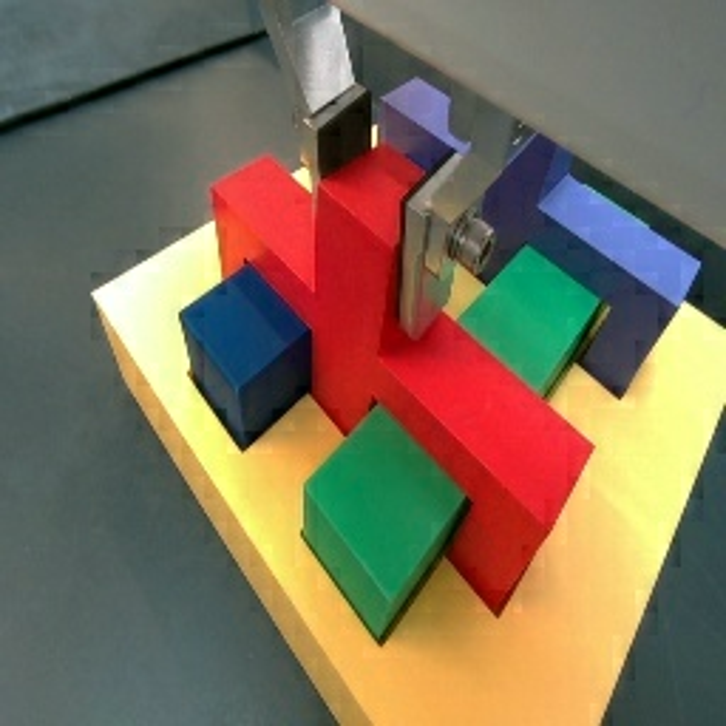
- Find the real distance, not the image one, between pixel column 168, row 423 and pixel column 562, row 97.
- 0.171 metres.
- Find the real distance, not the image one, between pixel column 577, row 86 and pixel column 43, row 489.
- 0.246 metres.
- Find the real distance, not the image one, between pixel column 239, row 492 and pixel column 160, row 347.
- 0.065 metres.
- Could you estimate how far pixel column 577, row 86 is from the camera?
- 0.063 metres.
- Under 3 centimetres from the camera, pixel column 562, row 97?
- No.
